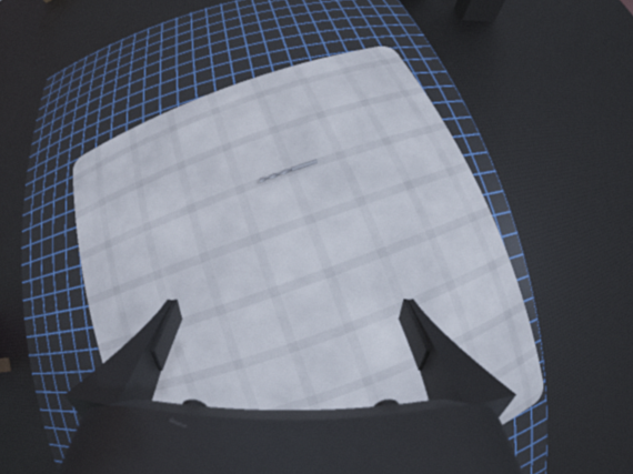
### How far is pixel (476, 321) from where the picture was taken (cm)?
25.0

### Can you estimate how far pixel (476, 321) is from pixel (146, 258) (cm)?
30.6

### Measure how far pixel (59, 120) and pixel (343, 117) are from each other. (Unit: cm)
37.1

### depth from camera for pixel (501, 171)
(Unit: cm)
109.6

